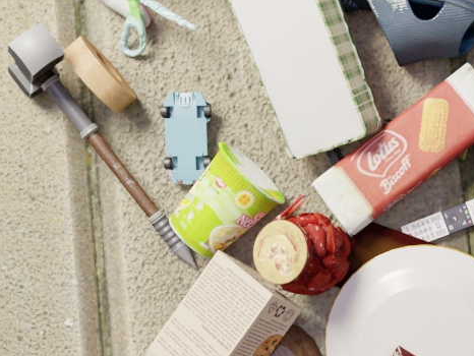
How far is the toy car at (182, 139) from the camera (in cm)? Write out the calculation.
Endpoints: (185, 92), (185, 185)
Physical span: about 11.1 cm
Span in pixels = 185 - 92 = 93 px
Focal length: about 930 px
Distance = focal length * physical span / span in pixels = 930 * 11.1 / 93 = 111.0 cm
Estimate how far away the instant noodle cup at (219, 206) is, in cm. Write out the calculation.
Endpoints: (257, 166), (183, 241)
Physical span: about 12.1 cm
Span in pixels = sqrt((257 - 183)^2 + (241 - 166)^2) = 105 px
Distance = focal length * physical span / span in pixels = 930 * 12.1 / 105 = 107.2 cm
